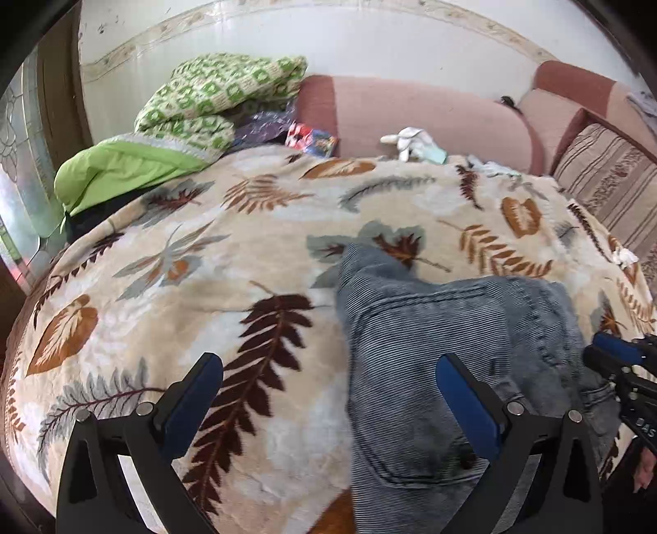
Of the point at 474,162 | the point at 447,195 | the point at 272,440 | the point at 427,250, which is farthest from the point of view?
the point at 474,162

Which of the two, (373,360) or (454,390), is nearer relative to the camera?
(454,390)

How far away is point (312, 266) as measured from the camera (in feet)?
0.846

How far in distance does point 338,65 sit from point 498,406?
36.46 inches

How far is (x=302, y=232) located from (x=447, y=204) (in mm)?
242

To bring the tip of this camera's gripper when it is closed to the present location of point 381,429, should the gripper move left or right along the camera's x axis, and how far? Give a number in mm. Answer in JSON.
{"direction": "right", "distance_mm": 29}

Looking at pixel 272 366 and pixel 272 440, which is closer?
pixel 272 440

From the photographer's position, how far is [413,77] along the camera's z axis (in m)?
0.622

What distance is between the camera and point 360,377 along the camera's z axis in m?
0.137

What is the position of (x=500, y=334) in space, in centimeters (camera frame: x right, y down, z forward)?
(11.1, 3.3, 13.2)

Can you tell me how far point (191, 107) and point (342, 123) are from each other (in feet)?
1.139

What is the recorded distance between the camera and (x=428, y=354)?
128mm

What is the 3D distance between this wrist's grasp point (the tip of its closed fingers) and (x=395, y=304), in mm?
48

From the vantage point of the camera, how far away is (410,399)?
0.119m

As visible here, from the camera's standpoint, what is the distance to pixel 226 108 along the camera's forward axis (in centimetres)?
44.1

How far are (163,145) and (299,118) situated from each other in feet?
1.078

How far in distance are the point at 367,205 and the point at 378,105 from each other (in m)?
0.346

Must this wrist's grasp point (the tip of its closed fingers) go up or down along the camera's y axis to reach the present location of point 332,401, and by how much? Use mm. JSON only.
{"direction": "down", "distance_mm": 47}

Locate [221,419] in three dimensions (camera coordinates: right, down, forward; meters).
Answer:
(-0.074, 0.095, 0.145)

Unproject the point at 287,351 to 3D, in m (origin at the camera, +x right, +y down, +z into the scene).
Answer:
(-0.031, 0.053, 0.187)

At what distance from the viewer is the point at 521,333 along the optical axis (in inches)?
5.40

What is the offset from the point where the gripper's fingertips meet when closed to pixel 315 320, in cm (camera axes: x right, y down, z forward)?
(-0.9, -0.3, 7.8)

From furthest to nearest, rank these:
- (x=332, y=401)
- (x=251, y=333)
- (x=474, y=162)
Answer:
(x=474, y=162), (x=251, y=333), (x=332, y=401)

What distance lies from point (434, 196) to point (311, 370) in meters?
0.350

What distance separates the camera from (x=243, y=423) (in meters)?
0.145

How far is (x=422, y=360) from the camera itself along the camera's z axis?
0.417 feet

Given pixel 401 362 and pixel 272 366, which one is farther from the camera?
pixel 272 366
